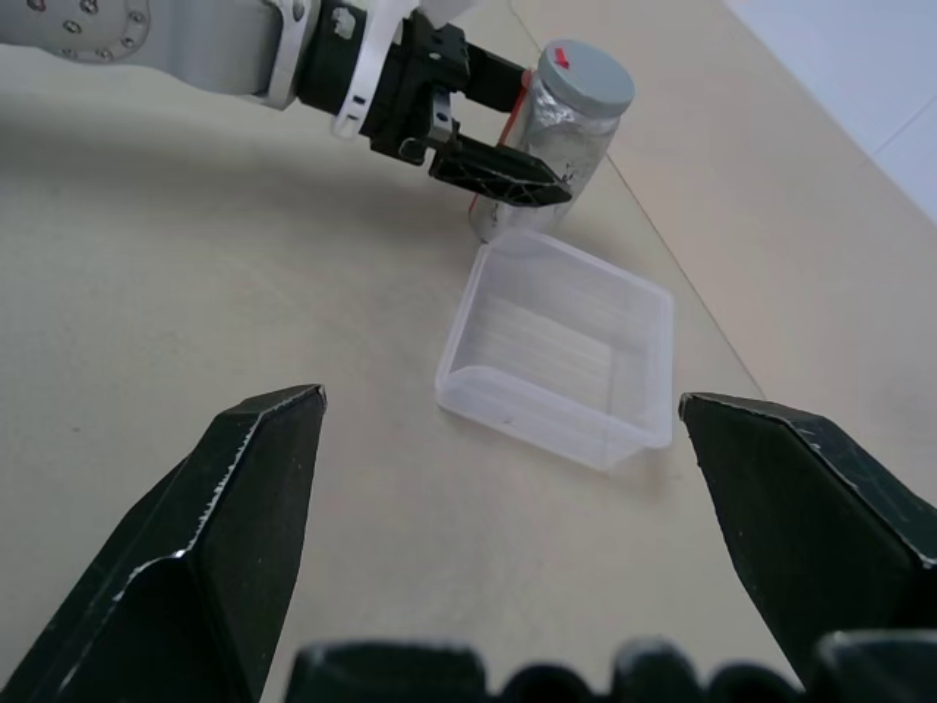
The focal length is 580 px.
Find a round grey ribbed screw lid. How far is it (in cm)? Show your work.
Position in the image: (580, 73)
Edges: (545, 51), (627, 105)
Apparent span = sqrt((627 - 545)^2 + (105 - 51)^2) = 98 px
Real span: about 4.8 cm
Distance from the camera = focal length * real span / apparent span = 580 * 4.8 / 98 = 28.4 cm
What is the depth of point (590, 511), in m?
0.263
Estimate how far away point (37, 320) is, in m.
0.230
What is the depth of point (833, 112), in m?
0.650
